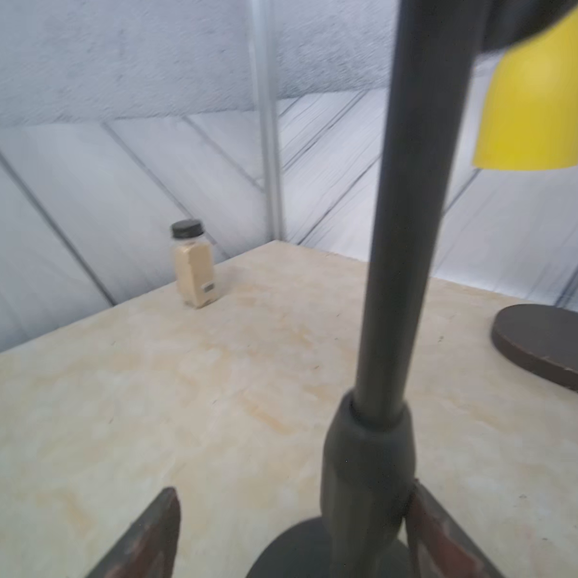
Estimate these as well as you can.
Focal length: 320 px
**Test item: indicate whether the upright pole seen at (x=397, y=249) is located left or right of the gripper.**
right

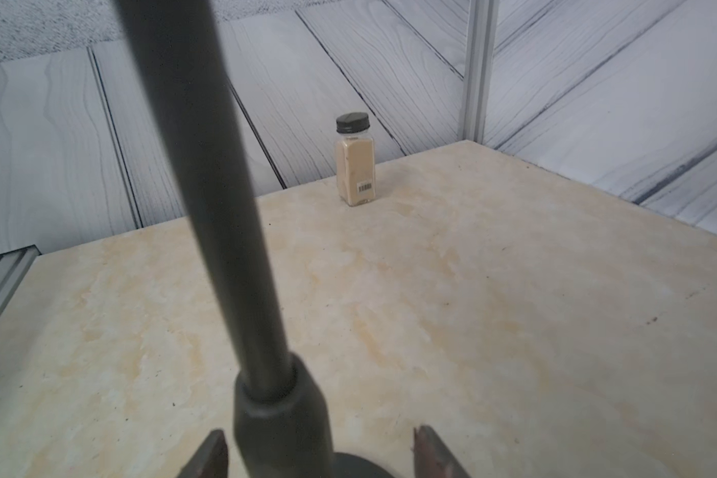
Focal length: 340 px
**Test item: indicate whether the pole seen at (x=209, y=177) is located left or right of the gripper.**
left

